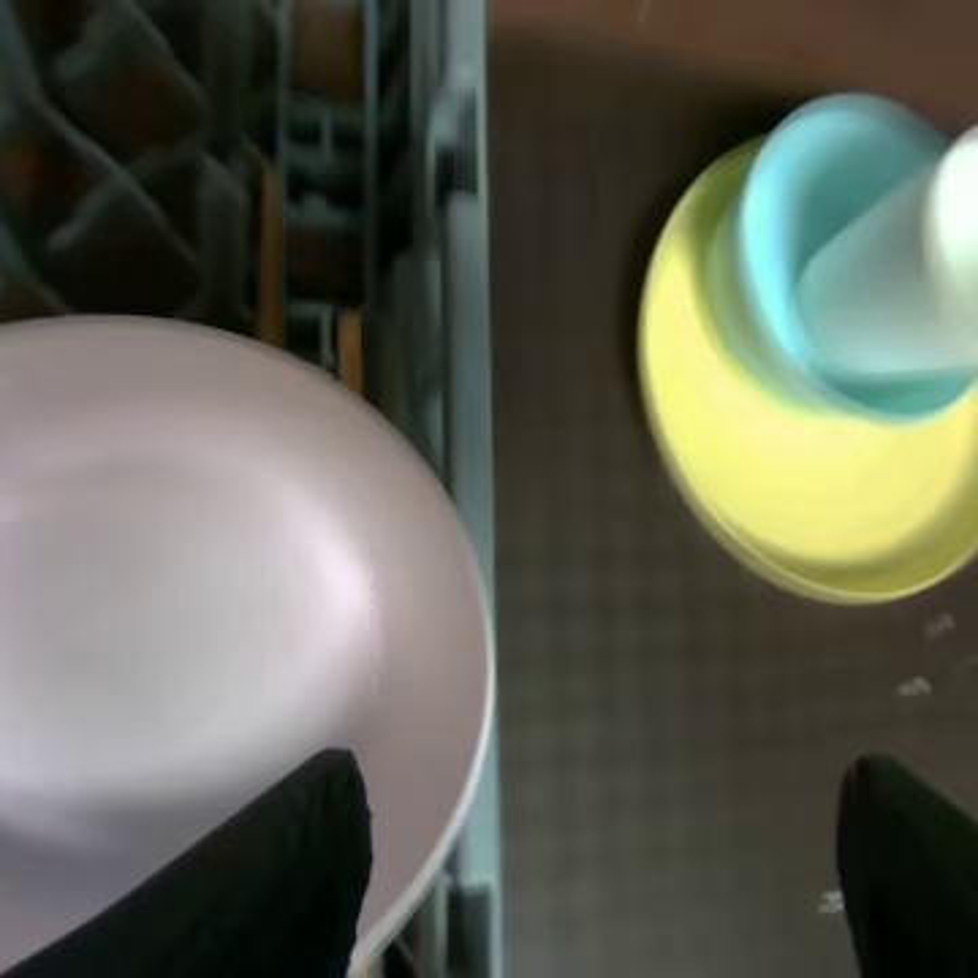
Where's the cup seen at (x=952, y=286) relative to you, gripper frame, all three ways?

Right by 4.5 in, up by 0.3 in, forward by 8.2 in.

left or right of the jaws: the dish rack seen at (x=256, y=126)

Left.

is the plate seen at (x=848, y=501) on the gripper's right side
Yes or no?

Yes.

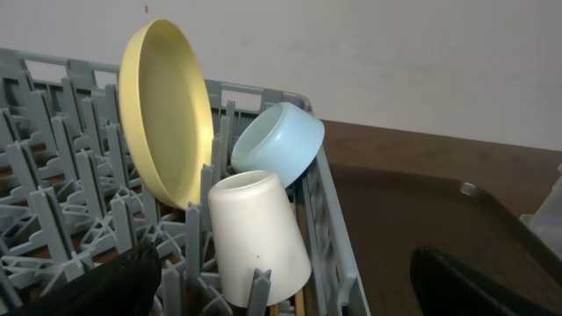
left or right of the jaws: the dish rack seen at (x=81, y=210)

Left.

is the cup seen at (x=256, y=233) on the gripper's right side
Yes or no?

No.

